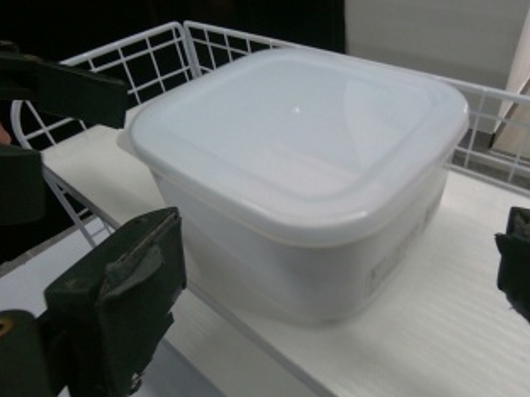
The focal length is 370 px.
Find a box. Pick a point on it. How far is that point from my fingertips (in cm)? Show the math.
Where the fingertips would meet: pixel (339, 224), depth ≈ 11.2 cm
Box: pixel (294, 148), depth ≈ 14.6 cm
Ahead = object depth - fingertip depth = 14.6 - 11.2 = 3.4 cm
Right of the fingertips ≈ -1.5 cm
Down from the fingertips ≈ -2.8 cm
Straight-line distance = √(ahead² + right² + down²) = √(3.4² + (-1.5)² + (-2.8)²) = 4.7 cm
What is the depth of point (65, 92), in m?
0.18
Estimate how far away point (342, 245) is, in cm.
11.9
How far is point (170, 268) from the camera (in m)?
0.08
